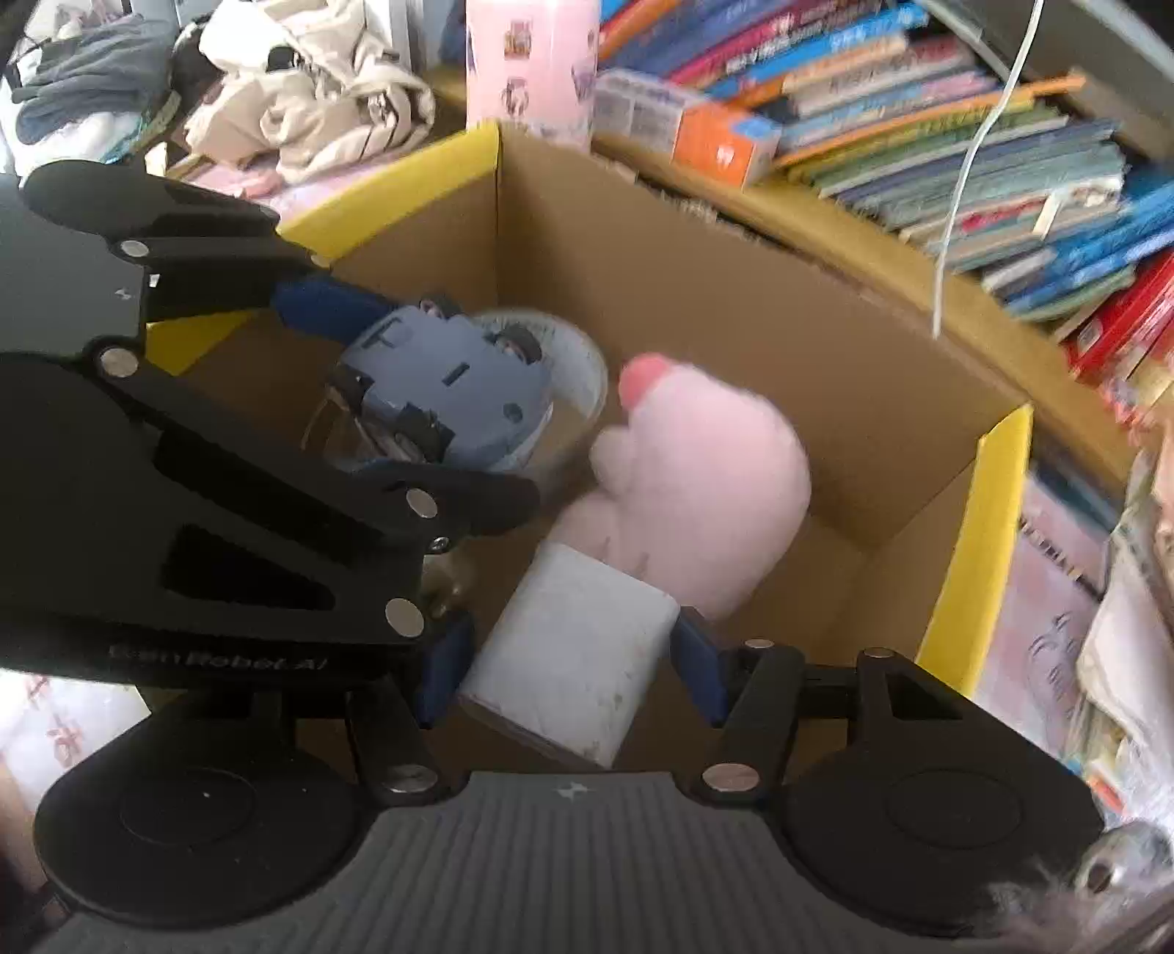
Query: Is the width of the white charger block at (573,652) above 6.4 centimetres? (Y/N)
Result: N
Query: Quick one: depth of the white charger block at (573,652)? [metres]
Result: Approximately 0.123 metres
